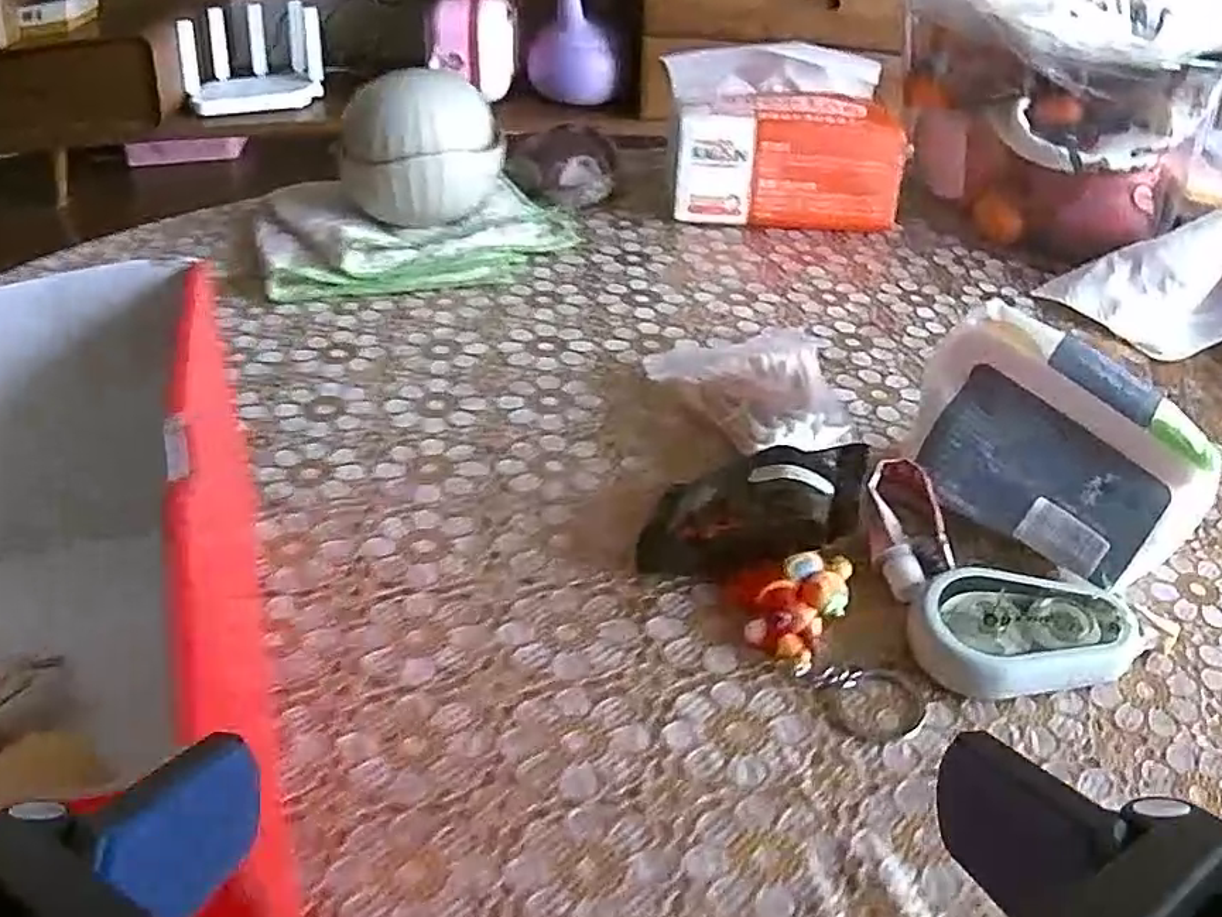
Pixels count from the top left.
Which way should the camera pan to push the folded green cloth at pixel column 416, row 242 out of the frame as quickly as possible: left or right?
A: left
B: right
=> B: right
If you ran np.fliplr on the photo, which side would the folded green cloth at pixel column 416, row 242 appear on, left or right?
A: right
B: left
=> A: right
